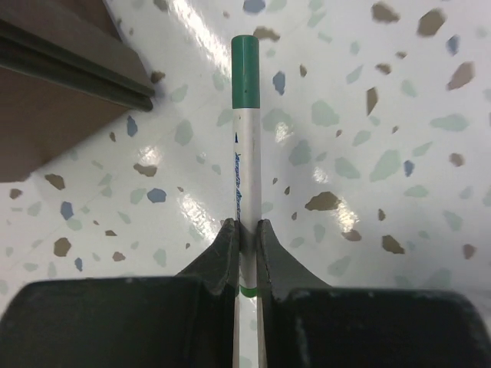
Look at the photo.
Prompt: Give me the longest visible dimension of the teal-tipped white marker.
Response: Around 11.7 centimeters.

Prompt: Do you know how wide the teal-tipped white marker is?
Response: Around 1.1 centimeters.

